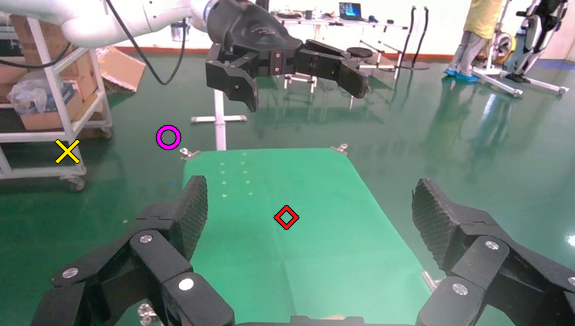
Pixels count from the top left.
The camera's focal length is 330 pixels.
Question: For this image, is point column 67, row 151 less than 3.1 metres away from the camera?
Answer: yes

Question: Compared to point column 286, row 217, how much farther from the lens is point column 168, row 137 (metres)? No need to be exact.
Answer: 1.5

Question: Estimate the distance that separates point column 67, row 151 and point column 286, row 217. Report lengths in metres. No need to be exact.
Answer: 1.7

